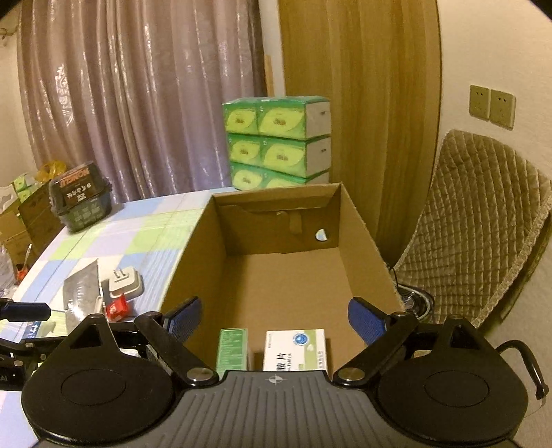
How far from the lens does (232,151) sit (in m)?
0.650

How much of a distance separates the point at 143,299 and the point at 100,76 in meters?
1.496

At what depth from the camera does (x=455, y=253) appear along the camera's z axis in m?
0.583

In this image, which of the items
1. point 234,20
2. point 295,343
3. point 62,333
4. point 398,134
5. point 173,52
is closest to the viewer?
point 295,343

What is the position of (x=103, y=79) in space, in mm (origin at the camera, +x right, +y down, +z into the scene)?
(-1013, -942, 1054)

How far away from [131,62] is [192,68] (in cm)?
38.9

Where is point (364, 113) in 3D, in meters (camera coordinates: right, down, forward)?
(0.251, -0.354, 0.636)

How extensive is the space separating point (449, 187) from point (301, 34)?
1.877 ft

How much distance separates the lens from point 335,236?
44.9 cm

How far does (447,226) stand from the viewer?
0.617m

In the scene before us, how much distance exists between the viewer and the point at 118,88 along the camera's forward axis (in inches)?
43.92

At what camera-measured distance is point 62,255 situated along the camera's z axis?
20.63 inches

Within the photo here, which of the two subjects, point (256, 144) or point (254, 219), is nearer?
point (254, 219)

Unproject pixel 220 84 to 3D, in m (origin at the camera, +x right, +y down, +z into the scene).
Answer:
(-0.306, -0.872, 1.248)

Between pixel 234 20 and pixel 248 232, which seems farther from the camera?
pixel 234 20

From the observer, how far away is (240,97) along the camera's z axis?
128.9 centimetres

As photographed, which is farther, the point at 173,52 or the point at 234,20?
the point at 173,52

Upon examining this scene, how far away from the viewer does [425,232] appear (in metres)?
0.726

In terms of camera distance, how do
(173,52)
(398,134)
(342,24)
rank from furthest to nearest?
(173,52), (398,134), (342,24)

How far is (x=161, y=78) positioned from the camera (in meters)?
1.174

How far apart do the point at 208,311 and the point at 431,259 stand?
2.229ft

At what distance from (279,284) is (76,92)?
1.773 metres

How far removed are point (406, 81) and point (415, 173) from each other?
0.310 m
